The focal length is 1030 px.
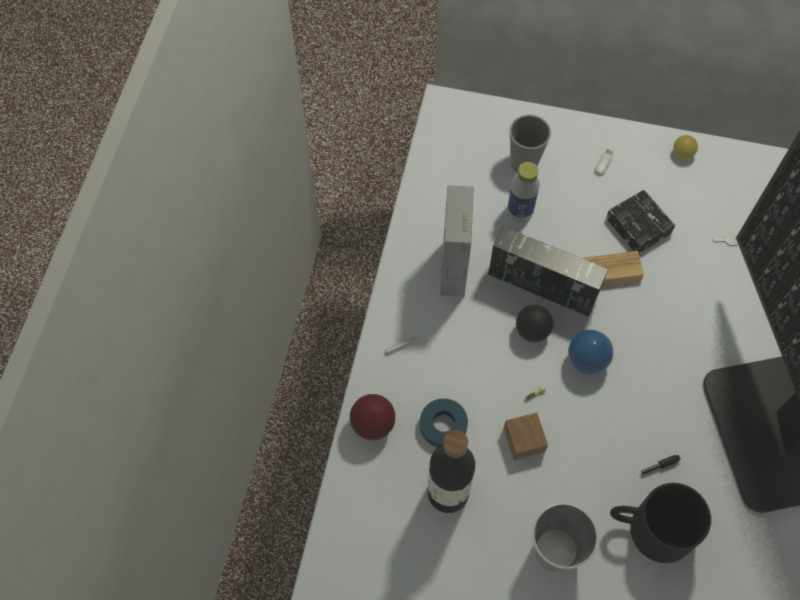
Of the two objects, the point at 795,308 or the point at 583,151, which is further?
the point at 583,151

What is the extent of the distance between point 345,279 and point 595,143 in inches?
31.41

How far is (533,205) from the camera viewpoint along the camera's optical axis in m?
1.626

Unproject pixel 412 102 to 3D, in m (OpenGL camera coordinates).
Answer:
(0.031, 0.492, -2.563)

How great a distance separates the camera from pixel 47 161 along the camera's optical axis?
2.488 m

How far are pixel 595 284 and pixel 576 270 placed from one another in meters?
0.035

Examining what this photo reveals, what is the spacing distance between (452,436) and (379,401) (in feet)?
0.725

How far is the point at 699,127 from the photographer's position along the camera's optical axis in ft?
6.352

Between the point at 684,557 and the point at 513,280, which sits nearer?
the point at 684,557

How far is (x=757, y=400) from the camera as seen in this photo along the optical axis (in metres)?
1.517

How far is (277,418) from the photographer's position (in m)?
2.202

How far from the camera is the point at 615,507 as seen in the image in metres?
1.395

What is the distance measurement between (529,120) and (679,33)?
0.316 m

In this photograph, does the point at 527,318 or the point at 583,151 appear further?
the point at 583,151

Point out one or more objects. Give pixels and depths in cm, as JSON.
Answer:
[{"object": "box", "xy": [640, 221], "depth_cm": 162.9}, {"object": "mug", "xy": [668, 522], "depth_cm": 144.4}]

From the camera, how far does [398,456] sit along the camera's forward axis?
149.0 cm

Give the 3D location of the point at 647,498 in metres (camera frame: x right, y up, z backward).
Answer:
(0.331, -0.266, -1.376)

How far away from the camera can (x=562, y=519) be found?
4.621ft
